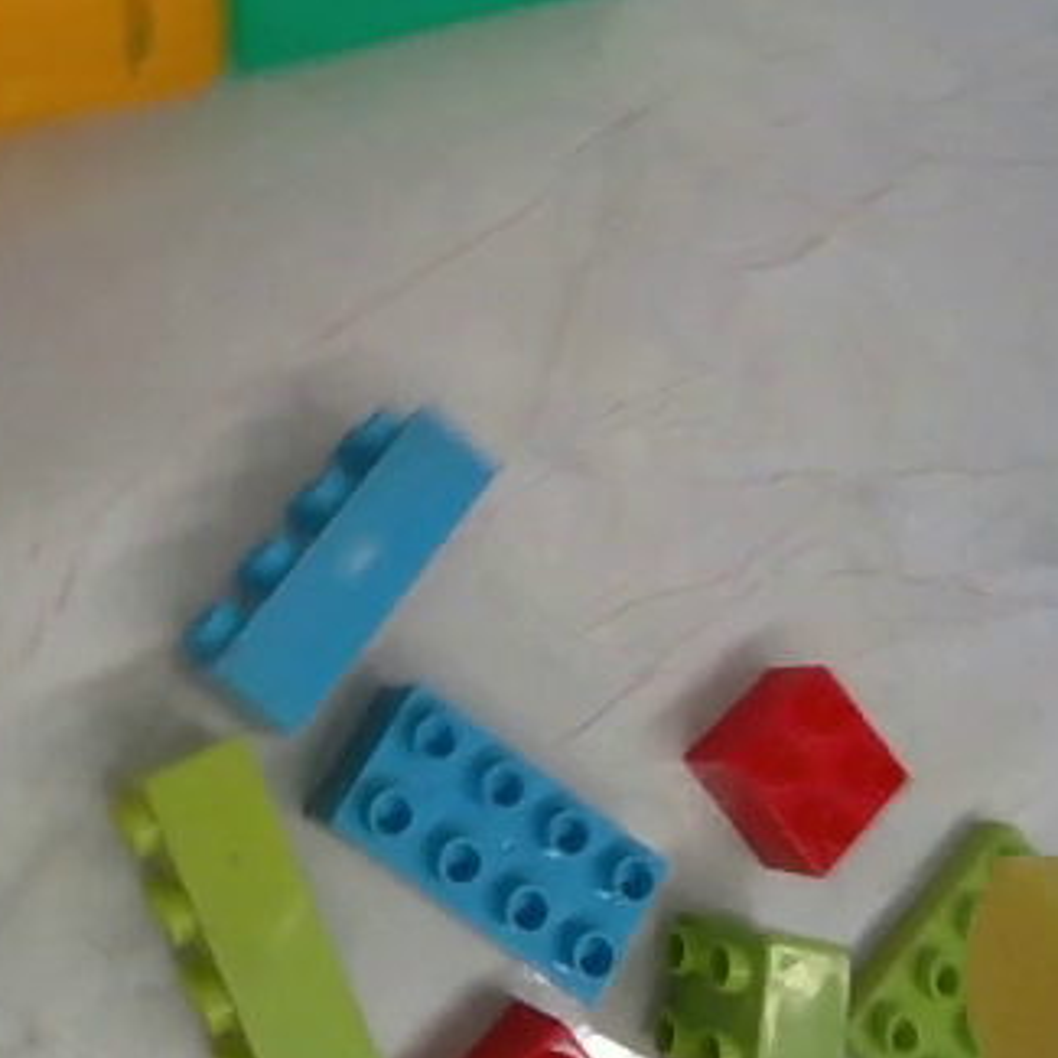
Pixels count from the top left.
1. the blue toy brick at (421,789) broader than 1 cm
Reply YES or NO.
YES
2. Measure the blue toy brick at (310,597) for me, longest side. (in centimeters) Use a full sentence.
The real-world length of the blue toy brick at (310,597) comes to approximately 6.4 cm.
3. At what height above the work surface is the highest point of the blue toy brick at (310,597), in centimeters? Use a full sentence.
The top of the blue toy brick at (310,597) is 3.1 cm above the work surface.
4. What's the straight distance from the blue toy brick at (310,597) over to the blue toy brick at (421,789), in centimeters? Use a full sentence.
The 3D distance between the blue toy brick at (310,597) and the blue toy brick at (421,789) comes to 4.4 cm.
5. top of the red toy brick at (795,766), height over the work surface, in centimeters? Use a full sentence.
The top of the red toy brick at (795,766) is 1.9 cm above the work surface.
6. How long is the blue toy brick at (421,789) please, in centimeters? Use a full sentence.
Taking its longest dimension, the blue toy brick at (421,789) measures about 6.6 cm.
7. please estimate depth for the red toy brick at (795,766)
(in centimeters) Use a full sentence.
The red toy brick at (795,766) is at a depth of 26.3 cm.
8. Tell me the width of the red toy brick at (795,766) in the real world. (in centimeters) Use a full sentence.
The real-world width of the red toy brick at (795,766) is close to 3.6 cm.
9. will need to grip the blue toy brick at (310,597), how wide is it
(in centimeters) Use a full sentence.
The width of the blue toy brick at (310,597) is 2.7 cm.
